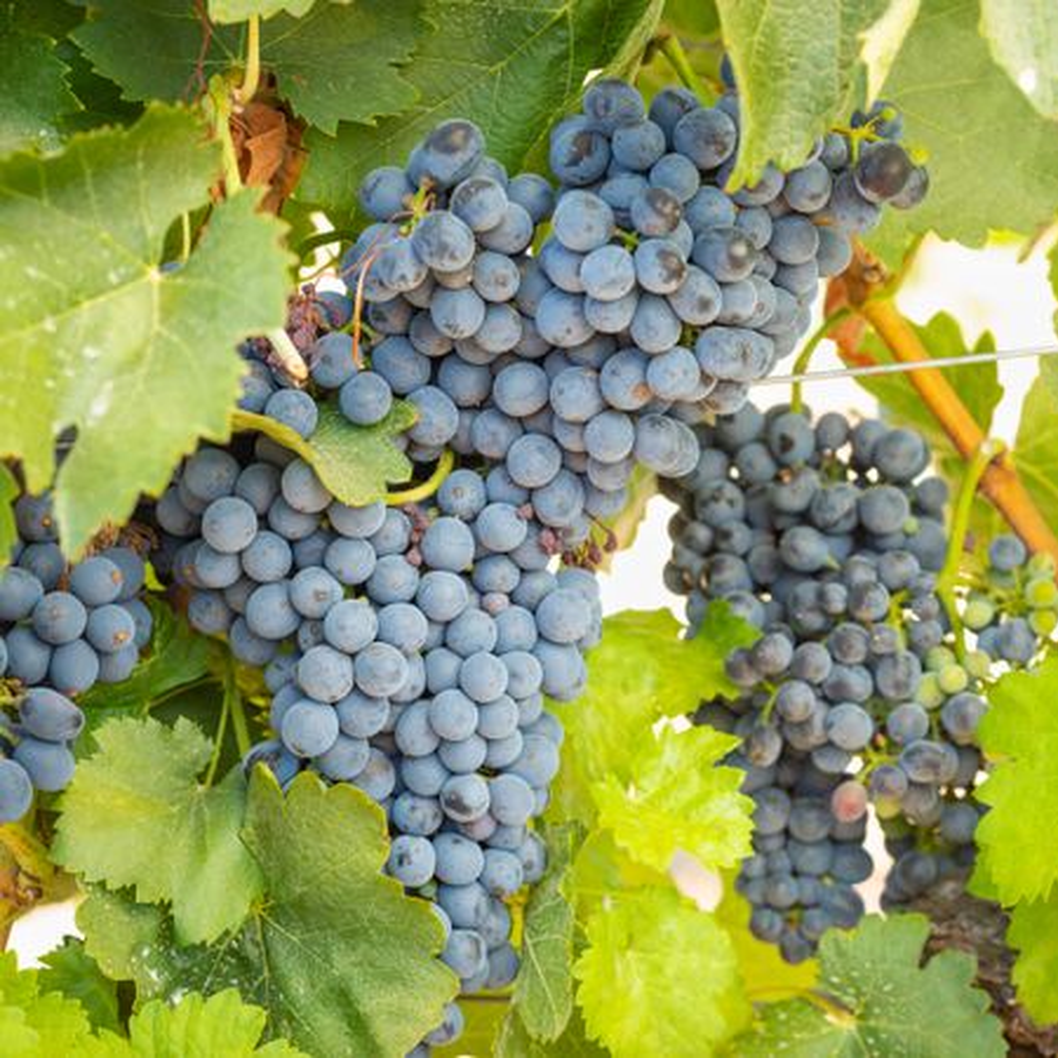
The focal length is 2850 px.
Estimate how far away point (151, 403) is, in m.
0.607
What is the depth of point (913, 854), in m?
0.860
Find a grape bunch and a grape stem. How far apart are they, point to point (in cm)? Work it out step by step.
Grape bunch: at (600, 288), depth ≈ 68.3 cm
Grape stem: at (955, 417), depth ≈ 88.9 cm
Difference in the image plane ≈ 10.0 cm
Depth difference = 88.9 - 68.3 = 20.6 cm
Straight-line distance = sqrt(difference in the image plane^2 + depth difference^2) = sqrt(10.0^2 + 20.6^2) = 22.9 cm
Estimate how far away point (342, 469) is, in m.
0.687
